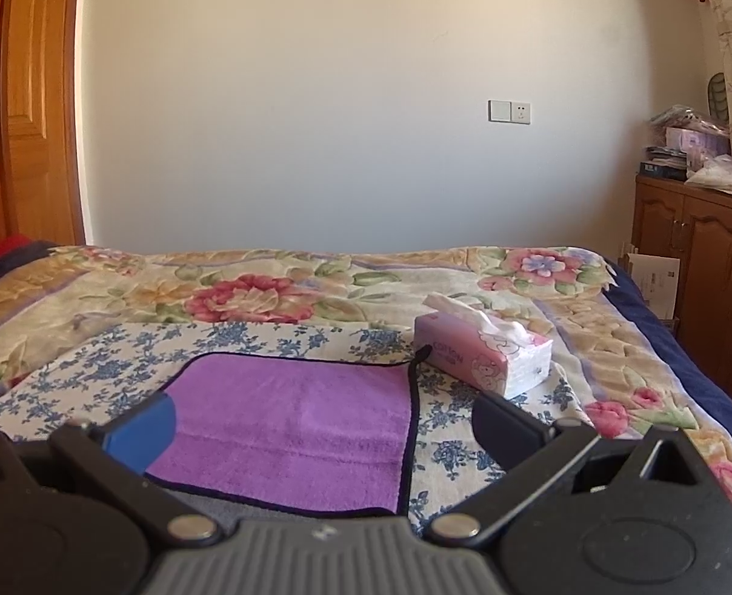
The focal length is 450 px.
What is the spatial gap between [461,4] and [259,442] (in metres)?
1.75

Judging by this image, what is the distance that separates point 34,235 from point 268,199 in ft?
3.49

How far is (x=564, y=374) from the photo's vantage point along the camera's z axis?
0.51 metres

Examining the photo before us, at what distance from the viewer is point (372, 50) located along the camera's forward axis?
157.4cm

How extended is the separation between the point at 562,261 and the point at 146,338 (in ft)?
2.91

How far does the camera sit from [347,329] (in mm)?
653

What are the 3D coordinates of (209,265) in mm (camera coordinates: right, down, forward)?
(-376, -77, 1035)

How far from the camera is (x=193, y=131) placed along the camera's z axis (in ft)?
5.67

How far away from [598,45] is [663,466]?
198.0 centimetres

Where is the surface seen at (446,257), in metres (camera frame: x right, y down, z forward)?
(0.189, -0.093, 1.032)

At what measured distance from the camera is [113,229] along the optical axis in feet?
6.29

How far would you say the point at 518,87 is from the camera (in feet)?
5.16

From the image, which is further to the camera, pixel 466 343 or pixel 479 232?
pixel 479 232

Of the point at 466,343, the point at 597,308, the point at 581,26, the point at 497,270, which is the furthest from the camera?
the point at 581,26

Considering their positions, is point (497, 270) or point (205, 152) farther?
point (205, 152)

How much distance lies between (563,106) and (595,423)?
1.54 meters

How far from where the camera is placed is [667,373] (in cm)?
55.0

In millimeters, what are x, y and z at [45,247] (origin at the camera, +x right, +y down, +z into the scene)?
(-848, -132, 966)

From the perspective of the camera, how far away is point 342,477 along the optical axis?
35.5 cm

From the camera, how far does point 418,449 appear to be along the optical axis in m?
0.39

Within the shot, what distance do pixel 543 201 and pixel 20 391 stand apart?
1.80 m

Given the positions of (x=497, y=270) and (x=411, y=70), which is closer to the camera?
(x=497, y=270)

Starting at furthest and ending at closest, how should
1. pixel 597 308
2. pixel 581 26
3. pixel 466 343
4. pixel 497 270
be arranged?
pixel 581 26 → pixel 497 270 → pixel 597 308 → pixel 466 343
